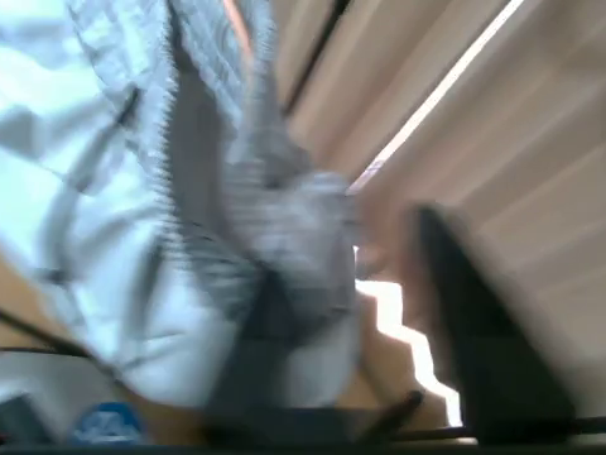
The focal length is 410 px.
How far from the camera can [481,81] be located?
2.430ft

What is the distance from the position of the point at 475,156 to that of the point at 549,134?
6.28 inches

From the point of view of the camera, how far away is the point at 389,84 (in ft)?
3.091

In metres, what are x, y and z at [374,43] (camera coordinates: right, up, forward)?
(0.164, 0.415, 0.913)

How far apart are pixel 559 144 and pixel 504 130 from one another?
0.105 meters

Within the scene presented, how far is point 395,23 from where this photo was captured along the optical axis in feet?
2.792

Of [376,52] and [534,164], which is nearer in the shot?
[534,164]

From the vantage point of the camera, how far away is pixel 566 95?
63.9 centimetres

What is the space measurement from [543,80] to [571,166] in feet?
0.515

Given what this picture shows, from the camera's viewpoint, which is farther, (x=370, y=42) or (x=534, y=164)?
(x=370, y=42)

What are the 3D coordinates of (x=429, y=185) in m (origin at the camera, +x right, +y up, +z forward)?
(0.305, 0.100, 0.954)

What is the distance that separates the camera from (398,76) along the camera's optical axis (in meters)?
0.905

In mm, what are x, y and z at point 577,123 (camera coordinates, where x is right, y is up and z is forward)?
(457, 173, 641)

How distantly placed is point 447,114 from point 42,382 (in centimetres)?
90.1

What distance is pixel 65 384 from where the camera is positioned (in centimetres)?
73.8

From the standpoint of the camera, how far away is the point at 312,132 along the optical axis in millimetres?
1229

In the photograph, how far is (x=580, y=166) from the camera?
668 mm

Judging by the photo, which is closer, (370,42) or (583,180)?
(583,180)

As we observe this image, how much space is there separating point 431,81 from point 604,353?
65.8cm

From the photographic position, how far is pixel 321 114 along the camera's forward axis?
1.160 meters

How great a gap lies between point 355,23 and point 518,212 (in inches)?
21.47
